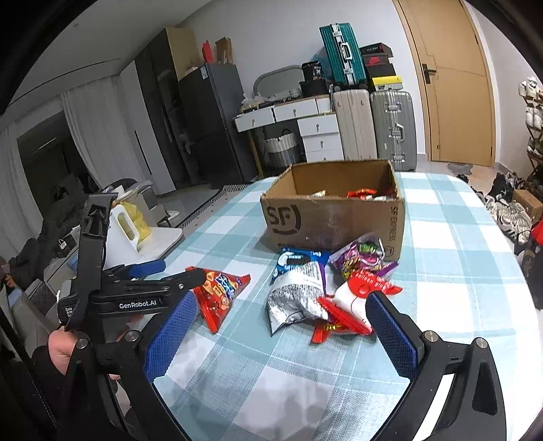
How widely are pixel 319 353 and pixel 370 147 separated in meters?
1.718

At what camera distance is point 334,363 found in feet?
0.575

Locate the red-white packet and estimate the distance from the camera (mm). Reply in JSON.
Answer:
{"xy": [353, 299], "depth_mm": 180}

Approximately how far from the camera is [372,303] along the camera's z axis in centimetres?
10.1

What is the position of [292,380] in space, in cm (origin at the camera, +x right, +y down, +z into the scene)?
(1.1, 14.2, 17.0)

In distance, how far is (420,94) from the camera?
52.81 inches

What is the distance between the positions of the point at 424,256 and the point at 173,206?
8.855ft

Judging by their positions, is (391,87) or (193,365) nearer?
(193,365)

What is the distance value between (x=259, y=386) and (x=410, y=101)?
1812mm

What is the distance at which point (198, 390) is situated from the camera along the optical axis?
17.2 cm

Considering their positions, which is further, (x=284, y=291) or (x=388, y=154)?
(x=388, y=154)

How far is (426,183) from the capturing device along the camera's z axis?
428 millimetres

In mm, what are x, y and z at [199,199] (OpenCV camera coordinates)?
(-954, -421, 2280)

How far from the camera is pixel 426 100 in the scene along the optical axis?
4.421 feet

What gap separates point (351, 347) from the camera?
0.607 ft

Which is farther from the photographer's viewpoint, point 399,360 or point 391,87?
point 391,87

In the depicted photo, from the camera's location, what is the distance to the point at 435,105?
4.351 ft

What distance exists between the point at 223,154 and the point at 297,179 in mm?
1968
